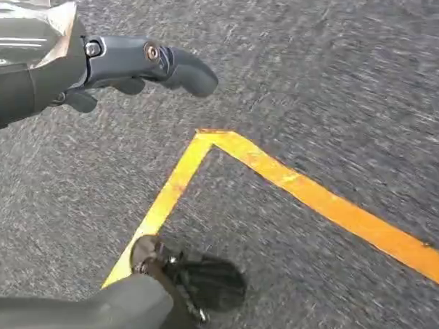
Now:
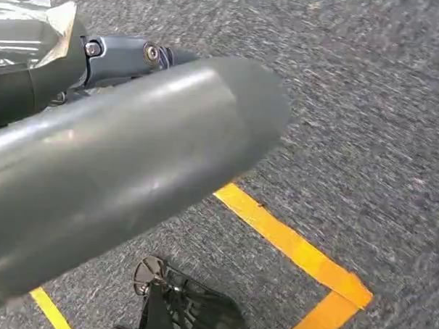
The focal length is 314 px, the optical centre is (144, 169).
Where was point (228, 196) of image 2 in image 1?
hidden
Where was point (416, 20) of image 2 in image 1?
out of view
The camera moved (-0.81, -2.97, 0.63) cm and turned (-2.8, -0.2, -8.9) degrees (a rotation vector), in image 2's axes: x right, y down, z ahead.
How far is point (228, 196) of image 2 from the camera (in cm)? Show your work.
Same point in image 1: hidden, so can't triangulate
Depth ≈ 66.7 cm
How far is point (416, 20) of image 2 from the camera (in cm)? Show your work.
Same point in image 1: out of view, so can't triangulate
Depth ≈ 55.5 cm
